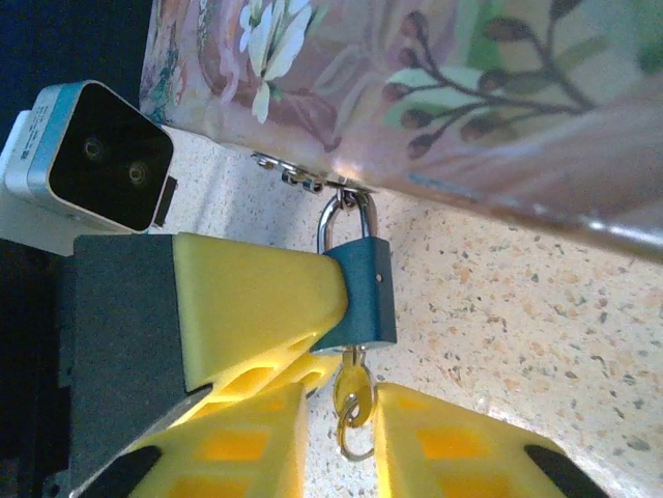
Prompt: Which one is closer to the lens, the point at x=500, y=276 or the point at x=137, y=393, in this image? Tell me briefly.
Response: The point at x=137, y=393, I think.

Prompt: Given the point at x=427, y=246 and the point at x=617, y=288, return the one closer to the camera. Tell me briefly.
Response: Should be the point at x=617, y=288.

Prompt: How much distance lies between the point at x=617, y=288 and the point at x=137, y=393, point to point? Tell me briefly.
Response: Somewhere around 0.117 metres.

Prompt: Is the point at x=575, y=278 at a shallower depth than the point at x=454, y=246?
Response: Yes

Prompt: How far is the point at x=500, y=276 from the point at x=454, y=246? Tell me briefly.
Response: Estimated: 0.021 metres.

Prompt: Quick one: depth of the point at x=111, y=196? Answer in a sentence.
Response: It's about 0.142 metres away.

